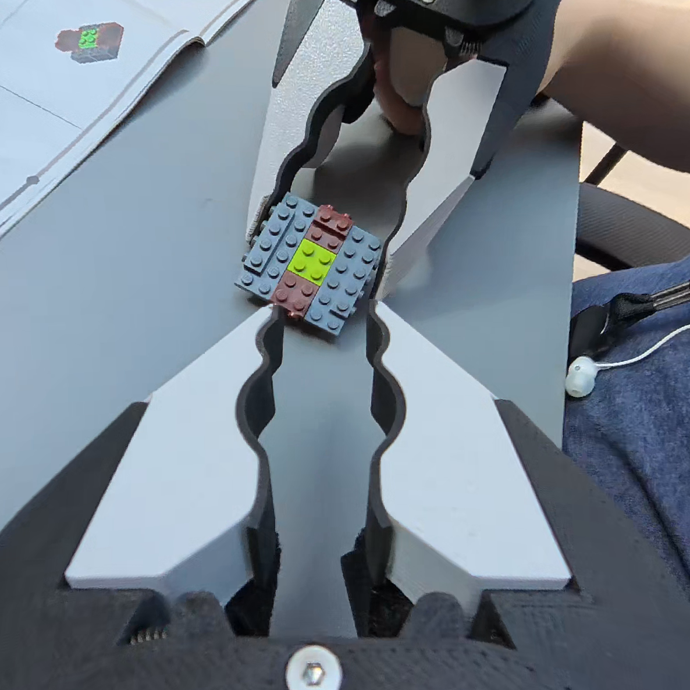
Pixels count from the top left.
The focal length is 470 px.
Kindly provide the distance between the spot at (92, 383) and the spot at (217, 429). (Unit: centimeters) Close to 10.9 cm.
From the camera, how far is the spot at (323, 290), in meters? Its depth is about 0.200 m.
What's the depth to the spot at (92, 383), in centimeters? Depth: 17.0 cm.
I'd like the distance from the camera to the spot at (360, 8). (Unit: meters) I'd say 0.193 m.
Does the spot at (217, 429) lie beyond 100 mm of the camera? no
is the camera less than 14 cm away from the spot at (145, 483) yes
